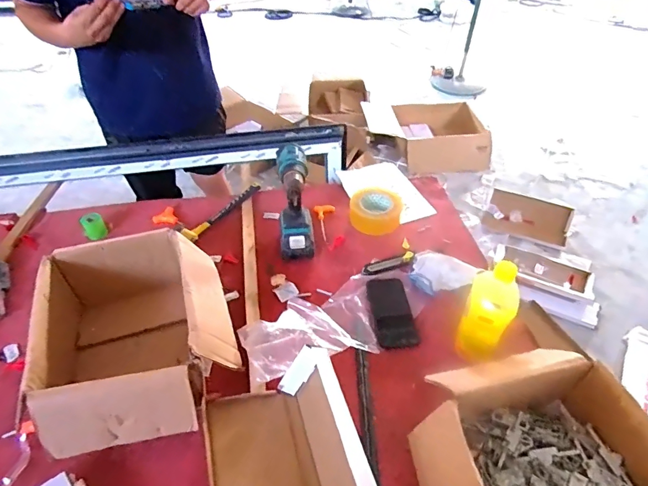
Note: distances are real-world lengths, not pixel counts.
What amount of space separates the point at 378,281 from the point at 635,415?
18.75 inches

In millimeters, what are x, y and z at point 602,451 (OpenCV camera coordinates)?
(395, 296, 595)

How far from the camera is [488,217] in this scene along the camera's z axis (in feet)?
7.840

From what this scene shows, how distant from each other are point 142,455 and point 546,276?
193.0 centimetres

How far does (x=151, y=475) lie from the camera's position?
25.40 inches

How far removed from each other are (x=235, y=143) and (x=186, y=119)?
351 mm

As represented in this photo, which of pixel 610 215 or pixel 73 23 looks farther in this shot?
pixel 610 215

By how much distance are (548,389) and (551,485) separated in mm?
127

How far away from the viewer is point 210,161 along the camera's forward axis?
1231mm

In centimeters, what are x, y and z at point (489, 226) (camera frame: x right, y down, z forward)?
(94.6, -9.6, 239.5)

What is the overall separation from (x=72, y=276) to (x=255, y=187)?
0.493 meters

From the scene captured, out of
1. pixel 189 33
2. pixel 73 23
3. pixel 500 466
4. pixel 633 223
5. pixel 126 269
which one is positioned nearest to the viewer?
pixel 500 466

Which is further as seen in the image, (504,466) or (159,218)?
(159,218)

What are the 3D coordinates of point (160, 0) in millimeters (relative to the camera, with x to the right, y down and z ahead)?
(-411, -608, 1052)

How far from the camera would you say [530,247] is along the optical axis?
2194 mm

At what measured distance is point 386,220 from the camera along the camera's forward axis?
1.043 metres

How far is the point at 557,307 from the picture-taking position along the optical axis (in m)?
1.820

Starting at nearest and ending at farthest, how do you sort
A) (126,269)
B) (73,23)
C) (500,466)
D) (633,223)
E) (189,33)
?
(500,466), (126,269), (73,23), (189,33), (633,223)

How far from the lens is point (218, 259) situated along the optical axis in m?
0.961

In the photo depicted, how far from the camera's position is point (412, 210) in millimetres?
1103

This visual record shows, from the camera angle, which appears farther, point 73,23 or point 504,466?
point 73,23

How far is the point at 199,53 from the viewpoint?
1348mm

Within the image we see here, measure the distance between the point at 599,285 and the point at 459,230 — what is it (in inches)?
53.33
